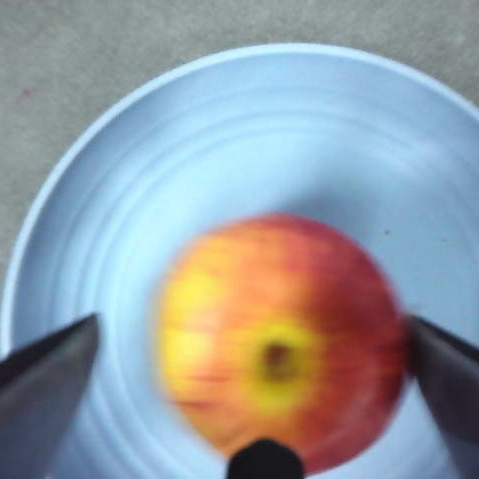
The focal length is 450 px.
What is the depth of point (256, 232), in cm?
11.3
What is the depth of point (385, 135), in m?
0.178
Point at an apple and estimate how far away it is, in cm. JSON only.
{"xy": [284, 328], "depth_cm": 10.7}
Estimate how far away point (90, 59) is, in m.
0.186
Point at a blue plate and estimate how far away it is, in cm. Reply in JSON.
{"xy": [342, 137], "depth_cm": 18.0}
